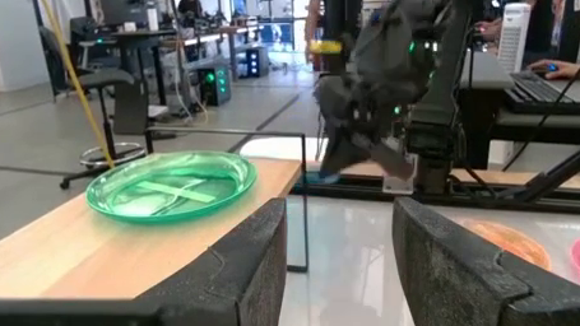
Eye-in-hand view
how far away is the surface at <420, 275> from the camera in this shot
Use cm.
8.6 cm
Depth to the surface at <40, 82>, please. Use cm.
533.0 cm
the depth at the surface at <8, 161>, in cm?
318.1 cm
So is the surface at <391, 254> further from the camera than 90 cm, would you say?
no
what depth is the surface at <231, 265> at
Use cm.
7.0 cm
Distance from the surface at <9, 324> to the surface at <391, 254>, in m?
0.538 m
